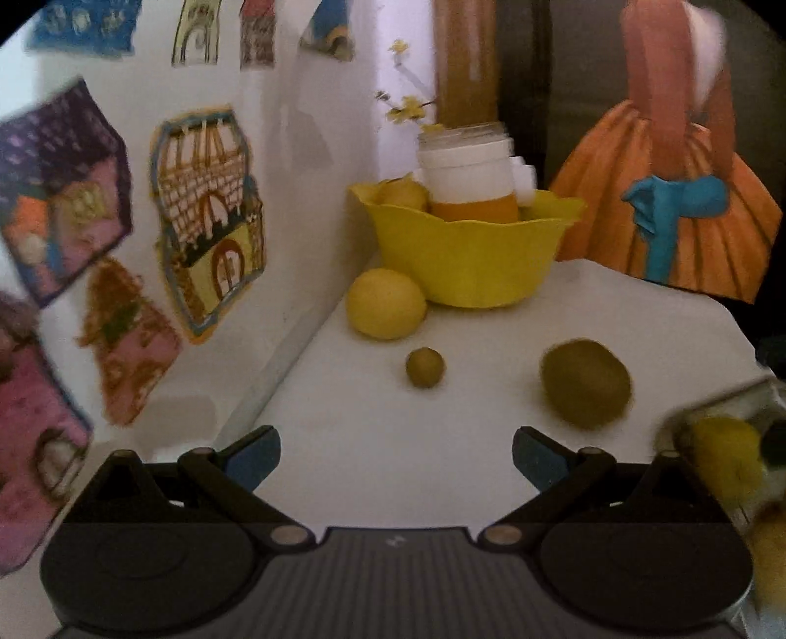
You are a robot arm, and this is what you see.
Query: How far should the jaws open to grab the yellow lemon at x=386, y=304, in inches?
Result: about 2.4 in
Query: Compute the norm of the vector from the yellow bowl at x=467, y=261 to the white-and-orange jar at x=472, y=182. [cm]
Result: about 6.8 cm
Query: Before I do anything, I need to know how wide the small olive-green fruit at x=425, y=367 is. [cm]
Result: about 2.6 cm
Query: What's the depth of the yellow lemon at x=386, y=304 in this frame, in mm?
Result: about 267 mm
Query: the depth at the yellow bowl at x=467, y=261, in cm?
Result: about 27.0 cm
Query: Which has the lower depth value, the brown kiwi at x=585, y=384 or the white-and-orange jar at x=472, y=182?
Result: the brown kiwi
